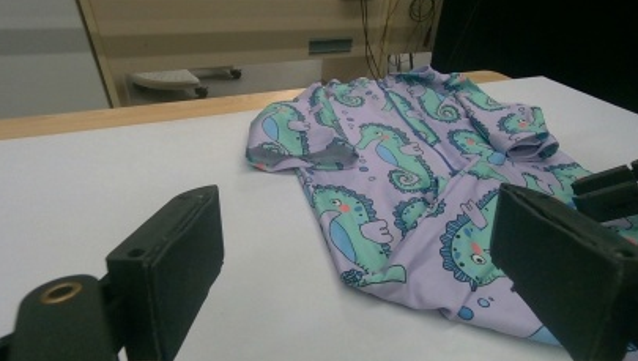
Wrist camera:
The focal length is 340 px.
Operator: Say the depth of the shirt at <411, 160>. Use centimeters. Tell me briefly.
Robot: The camera is separated from the shirt at <411, 160> by 32.8 cm.
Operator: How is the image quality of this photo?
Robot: The photo is a little soft and grainy, but the main objects are easy to make out.
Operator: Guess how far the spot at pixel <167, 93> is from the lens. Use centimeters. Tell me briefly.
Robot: The spot at pixel <167, 93> is at a depth of 180.7 cm.
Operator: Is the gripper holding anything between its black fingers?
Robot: No, the gripper's fingers are open and not holding anything.
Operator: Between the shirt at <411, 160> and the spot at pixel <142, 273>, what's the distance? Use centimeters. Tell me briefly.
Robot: The straight-line distance between the shirt at <411, 160> and the spot at pixel <142, 273> is 29.6 cm.
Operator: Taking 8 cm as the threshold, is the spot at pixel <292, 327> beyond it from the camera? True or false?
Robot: true
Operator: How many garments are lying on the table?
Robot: There is one garment on the table.
